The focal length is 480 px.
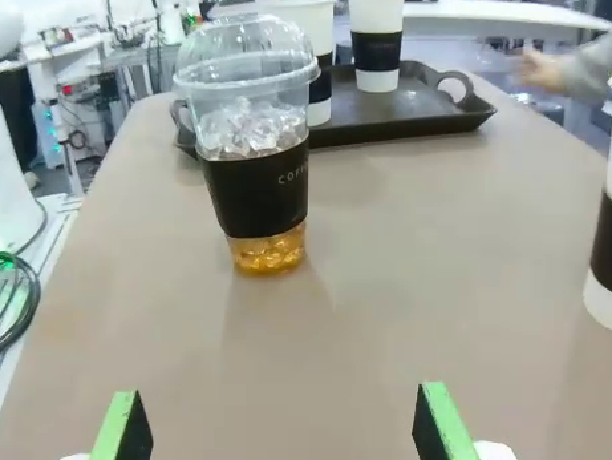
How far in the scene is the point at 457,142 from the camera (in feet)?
1.757

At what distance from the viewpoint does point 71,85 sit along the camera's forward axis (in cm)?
248.2

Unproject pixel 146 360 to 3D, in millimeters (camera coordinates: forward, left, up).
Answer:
(285, 101, -81)

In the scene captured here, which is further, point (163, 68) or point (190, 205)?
point (163, 68)

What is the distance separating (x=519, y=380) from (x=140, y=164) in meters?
0.473

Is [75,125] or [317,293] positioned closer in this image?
[317,293]

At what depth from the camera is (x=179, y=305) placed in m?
0.330

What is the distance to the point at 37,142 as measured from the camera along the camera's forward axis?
293.9 centimetres

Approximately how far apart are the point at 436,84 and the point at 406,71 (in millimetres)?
89

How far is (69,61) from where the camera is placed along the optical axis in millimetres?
2340

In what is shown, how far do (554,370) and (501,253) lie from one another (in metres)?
0.120

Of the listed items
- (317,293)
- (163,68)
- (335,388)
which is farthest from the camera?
(163,68)

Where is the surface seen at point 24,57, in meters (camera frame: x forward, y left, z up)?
(1.873, 1.309, 0.802)

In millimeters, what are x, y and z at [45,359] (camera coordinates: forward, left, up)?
(287, 178, -86)

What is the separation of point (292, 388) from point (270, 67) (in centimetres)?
18.2

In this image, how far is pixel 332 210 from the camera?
1.388 feet

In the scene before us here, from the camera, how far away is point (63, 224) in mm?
733

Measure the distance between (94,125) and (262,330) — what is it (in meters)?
2.754

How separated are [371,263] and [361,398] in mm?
124

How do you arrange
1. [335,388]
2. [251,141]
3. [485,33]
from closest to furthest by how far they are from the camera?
[335,388]
[251,141]
[485,33]

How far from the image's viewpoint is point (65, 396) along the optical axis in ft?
0.856

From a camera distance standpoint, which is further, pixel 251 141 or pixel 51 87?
pixel 51 87

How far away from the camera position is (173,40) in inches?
86.72
